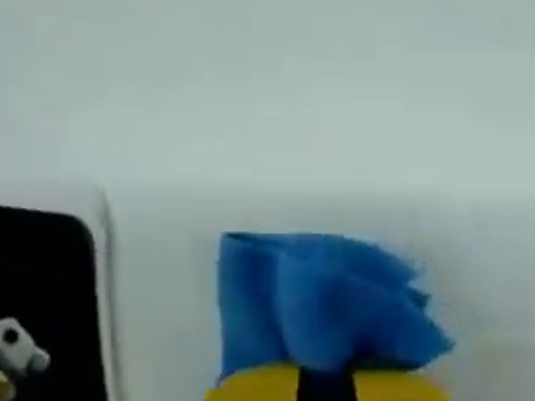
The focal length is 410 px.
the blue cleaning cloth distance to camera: 4 inches
